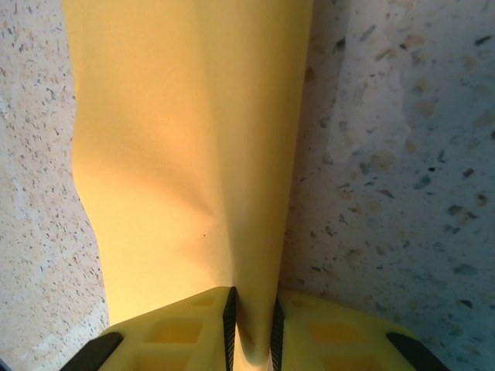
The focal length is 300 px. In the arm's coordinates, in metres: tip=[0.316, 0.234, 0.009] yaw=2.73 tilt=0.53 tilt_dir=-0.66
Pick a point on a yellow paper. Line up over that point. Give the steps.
Yellow paper: at (188, 84)
Spot straight below the gripper: (253, 301)
Offset right in the picture ≈ -0.018 m
Offset up in the picture ≈ 0.064 m
Picture right, in the arm's axes = (cos(yaw), sin(yaw)) = (cos(2.73), sin(2.73)) = (-0.916, 0.400)
Picture up, in the arm's axes = (-sin(yaw), cos(yaw)) = (-0.400, -0.916)
Move = offset right × picture right + offset up × picture up = -0.018 × (-0.916, 0.400) + 0.064 × (-0.400, -0.916) = (-0.009, -0.066) m
Goal = tip + move = (0.316, 0.234) + (-0.009, -0.066) = (0.307, 0.168) m
Distance to move = √((-0.009)² + (-0.066)²) = 0.067 m
Lined up before moving (within 0.02 m)? 0.067 ≥ 0.02, so no
